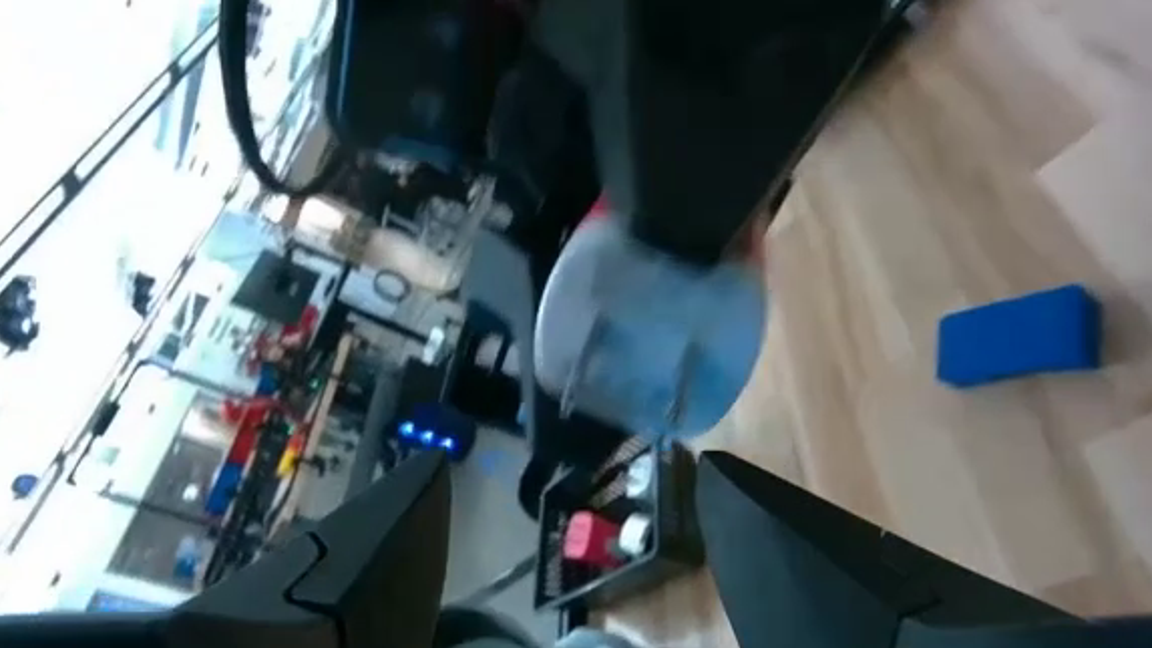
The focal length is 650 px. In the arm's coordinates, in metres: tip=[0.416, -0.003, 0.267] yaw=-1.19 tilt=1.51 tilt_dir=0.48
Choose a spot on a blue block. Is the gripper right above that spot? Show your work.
Blue block: at (1020, 337)
Spot straight below the gripper: (590, 481)
Gap right in the image: about 0.069 m
Gap up in the image: about 0.174 m
Image right, in the arm's axes = (cos(yaw), sin(yaw)) = (cos(-1.19), sin(-1.19)) = (0.372, -0.928)
Image up, in the arm's axes = (-sin(yaw), cos(yaw)) = (0.928, 0.372)
Move = gap right * image right + gap up * image up = 0.069 * (0.372, -0.928) + 0.174 * (0.928, 0.372) = (0.187, 0.001) m
Goal = tip + move = (0.416, -0.003) + (0.187, 0.001) = (0.603, -0.002) m
Length of the move = sqrt(0.187^2 + 0.001^2) = 0.187 m
Lined up (within 0.02 m)? 0.187 >= 0.02, so no
